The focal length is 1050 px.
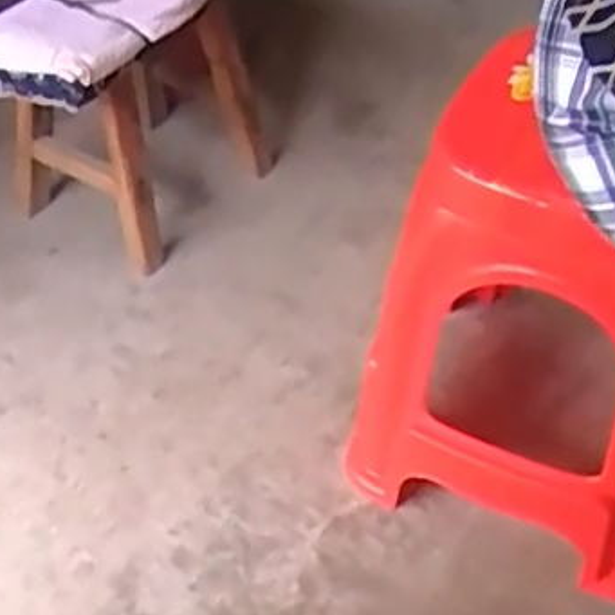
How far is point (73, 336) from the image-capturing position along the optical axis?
5.011 ft

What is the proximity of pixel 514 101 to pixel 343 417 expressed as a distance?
48.4 cm

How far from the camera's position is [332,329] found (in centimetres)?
148.7

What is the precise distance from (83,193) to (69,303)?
20.0 centimetres

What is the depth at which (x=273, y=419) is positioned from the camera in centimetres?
132.6

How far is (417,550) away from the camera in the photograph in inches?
48.17

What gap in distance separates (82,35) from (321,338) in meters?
0.520

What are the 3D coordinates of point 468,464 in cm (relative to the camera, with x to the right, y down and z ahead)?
(17.7, 17.3, 115.7)

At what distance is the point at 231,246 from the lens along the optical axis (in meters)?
1.610

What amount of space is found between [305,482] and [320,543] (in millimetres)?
84

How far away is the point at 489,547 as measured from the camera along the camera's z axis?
1.221 m

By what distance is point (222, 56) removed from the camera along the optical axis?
5.406ft

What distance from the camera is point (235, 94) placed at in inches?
66.17

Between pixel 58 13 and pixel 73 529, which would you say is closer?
pixel 73 529

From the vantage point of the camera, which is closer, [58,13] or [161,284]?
[58,13]

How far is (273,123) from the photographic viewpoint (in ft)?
7.077

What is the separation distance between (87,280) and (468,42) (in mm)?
741

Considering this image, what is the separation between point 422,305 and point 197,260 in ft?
1.815

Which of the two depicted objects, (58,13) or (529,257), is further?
(58,13)

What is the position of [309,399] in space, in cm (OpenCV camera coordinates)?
(0.2, 12.5, 142.2)

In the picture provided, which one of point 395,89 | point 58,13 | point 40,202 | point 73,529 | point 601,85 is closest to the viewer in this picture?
point 601,85

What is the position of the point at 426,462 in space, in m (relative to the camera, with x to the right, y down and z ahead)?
(0.135, 0.177, 1.193)

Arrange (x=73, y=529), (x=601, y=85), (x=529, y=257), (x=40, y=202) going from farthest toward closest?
(x=40, y=202)
(x=73, y=529)
(x=529, y=257)
(x=601, y=85)
